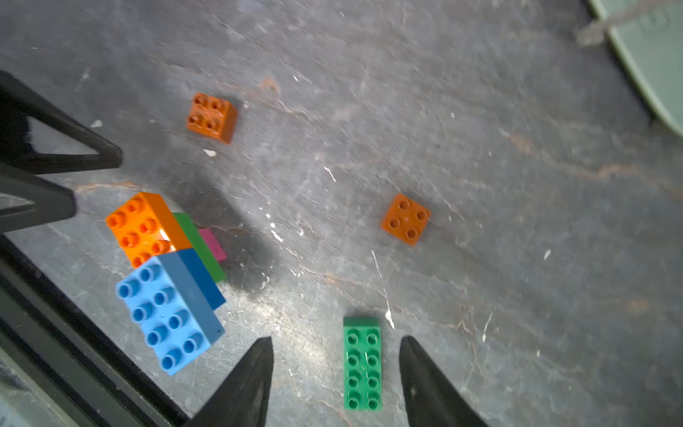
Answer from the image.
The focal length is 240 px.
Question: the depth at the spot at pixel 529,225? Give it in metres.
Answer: 0.216

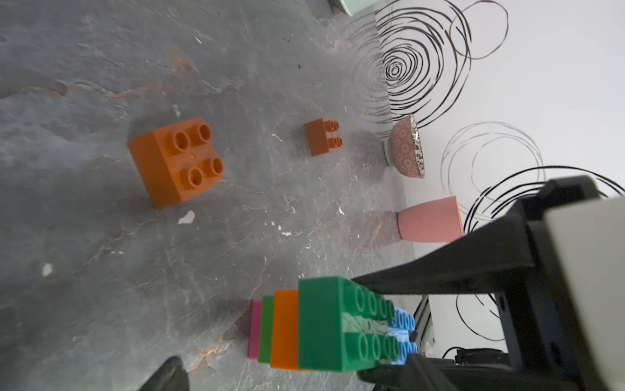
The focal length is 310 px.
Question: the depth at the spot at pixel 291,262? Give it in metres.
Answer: 0.245

